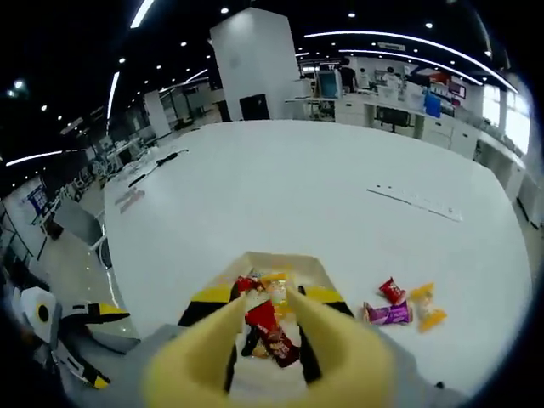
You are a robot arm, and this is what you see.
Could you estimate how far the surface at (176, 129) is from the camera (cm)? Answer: Roughly 520.7 cm.
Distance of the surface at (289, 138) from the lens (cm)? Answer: About 75.7 cm.
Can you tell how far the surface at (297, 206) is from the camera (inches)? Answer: 15.5 in.
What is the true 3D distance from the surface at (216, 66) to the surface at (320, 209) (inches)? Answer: Approximately 137.6 in.
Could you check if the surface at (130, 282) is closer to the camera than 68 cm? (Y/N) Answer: Y.
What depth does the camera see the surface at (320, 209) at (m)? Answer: Roughly 0.371 m.
